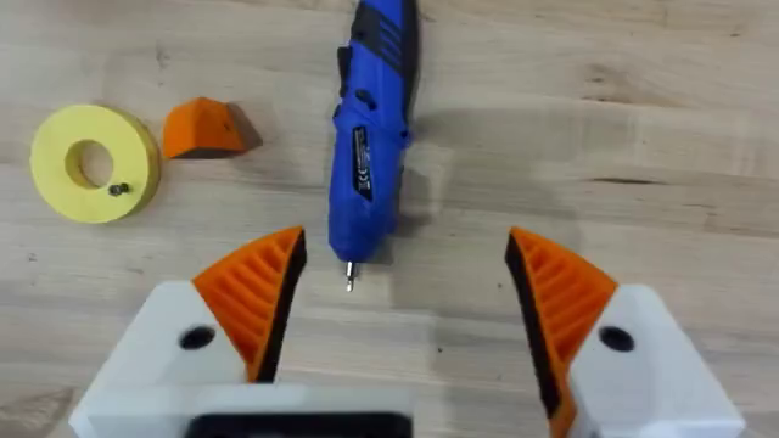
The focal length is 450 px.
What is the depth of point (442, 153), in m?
0.348
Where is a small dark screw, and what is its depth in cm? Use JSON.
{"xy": [116, 190], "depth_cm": 32.8}
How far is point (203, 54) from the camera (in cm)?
33.8
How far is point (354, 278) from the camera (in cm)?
35.6
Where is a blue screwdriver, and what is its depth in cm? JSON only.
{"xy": [370, 134], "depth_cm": 30.4}
